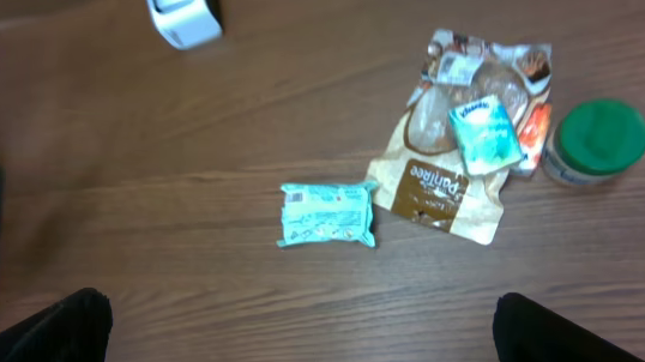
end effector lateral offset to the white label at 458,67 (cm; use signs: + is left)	-17
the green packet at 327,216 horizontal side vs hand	right
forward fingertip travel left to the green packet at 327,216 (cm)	32
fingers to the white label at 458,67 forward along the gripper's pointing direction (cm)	39
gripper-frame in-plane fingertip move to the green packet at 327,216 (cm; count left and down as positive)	(-2, 17)
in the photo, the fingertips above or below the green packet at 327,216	below
